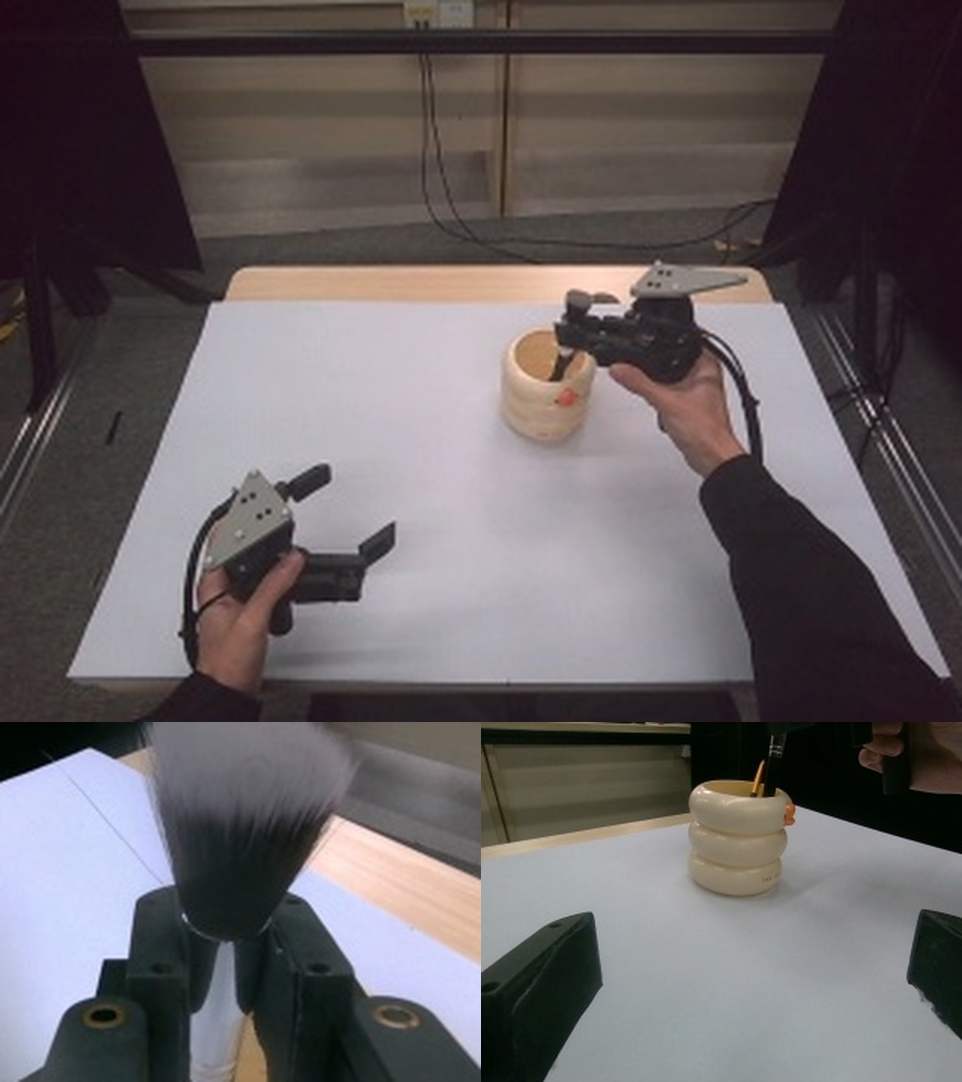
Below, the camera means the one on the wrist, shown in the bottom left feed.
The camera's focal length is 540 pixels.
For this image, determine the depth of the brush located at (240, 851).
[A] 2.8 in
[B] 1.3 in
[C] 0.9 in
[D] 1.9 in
A
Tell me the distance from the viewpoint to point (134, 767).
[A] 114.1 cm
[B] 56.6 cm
B
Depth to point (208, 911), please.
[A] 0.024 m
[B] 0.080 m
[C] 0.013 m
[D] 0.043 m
B
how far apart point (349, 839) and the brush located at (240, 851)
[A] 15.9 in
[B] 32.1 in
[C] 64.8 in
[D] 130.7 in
A
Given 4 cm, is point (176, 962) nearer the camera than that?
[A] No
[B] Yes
A
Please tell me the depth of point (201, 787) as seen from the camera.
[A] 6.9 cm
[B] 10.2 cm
A
